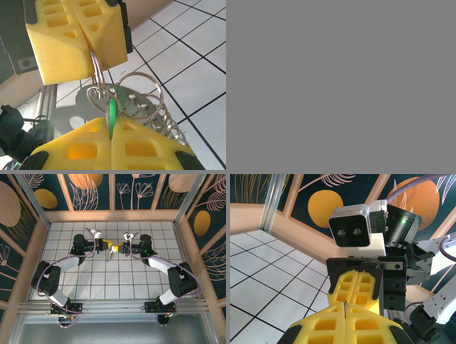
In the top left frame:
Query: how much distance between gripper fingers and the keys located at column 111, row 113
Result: 1.2 cm.
